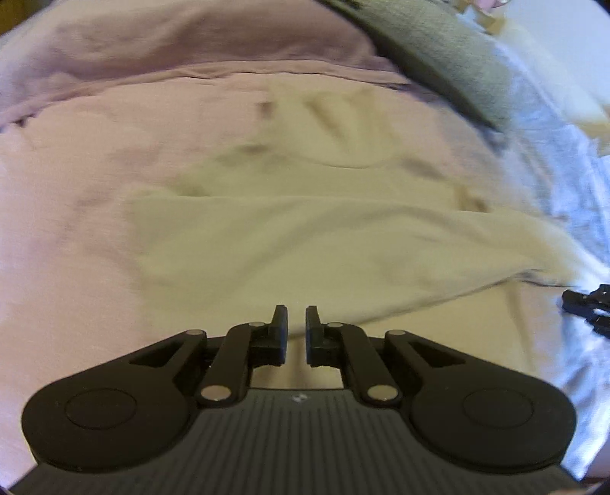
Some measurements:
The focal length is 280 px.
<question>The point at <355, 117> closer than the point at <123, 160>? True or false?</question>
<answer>False.</answer>
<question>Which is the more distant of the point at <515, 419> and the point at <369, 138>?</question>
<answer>The point at <369, 138>.</answer>
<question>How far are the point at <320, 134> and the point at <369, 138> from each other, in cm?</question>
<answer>5.6 cm.</answer>
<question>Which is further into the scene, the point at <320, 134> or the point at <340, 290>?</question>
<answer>The point at <320, 134>.</answer>
